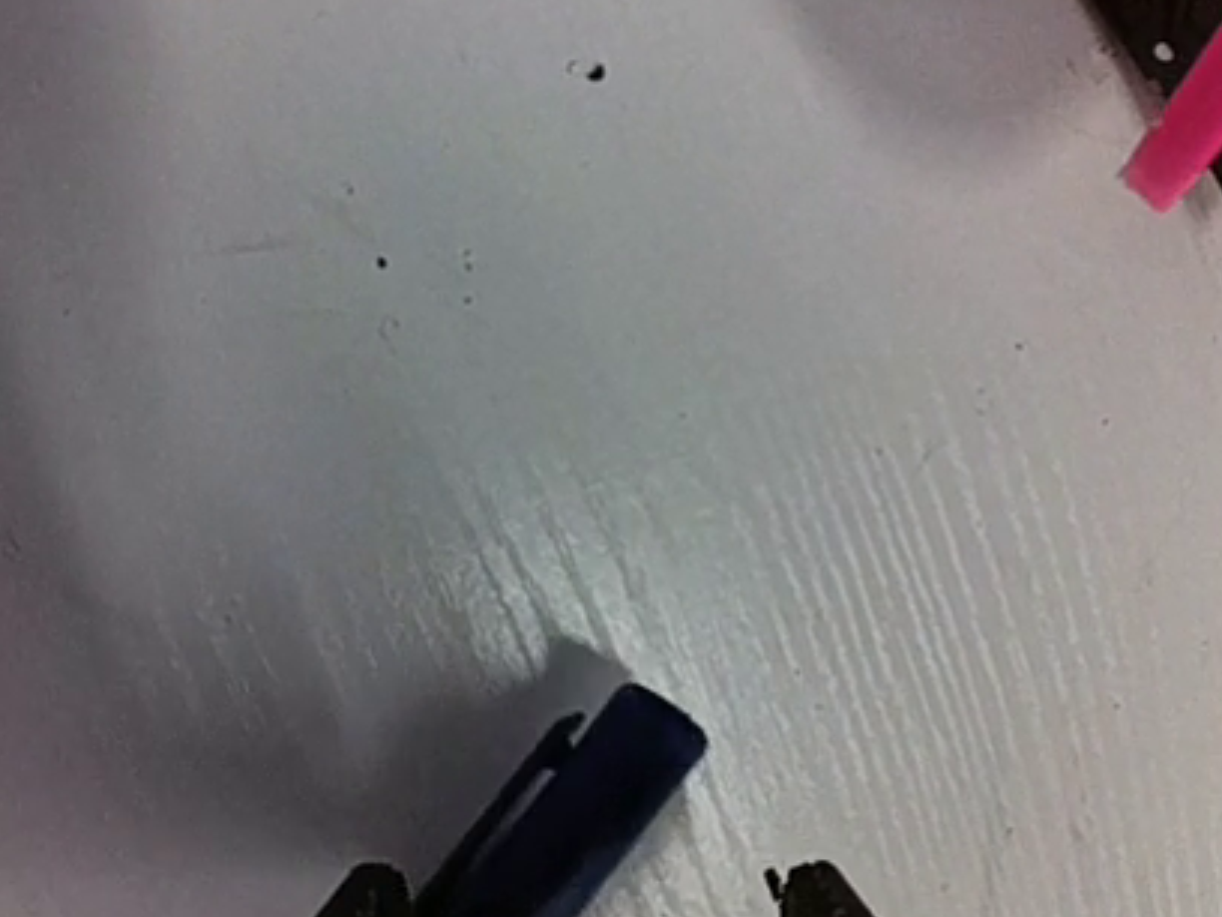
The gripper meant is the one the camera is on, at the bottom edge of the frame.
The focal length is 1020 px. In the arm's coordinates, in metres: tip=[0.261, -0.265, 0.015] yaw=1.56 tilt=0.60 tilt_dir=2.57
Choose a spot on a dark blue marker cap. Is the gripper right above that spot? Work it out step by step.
Dark blue marker cap: at (567, 816)
Where the gripper would land: (579, 866)
Error right in the picture: about -0.001 m
Error up in the picture: about 0.006 m
Picture right, in the arm's axes = (cos(yaw), sin(yaw)) = (cos(1.56), sin(1.56)) = (0.011, 1.000)
Picture up, in the arm's axes = (-sin(yaw), cos(yaw)) = (-1.000, 0.011)
Move = error right * picture right + error up * picture up = -0.001 * (0.011, 1.000) + 0.006 * (-1.000, 0.011) = (-0.006, -0.001) m
Target = tip + move = (0.261, -0.265) + (-0.006, -0.001) = (0.255, -0.266) m
Length of the move = sqrt((-0.006)^2 + (-0.001)^2) = 0.006 m
Lined up (within 0.02 m)? 0.006 < 0.02, so yes
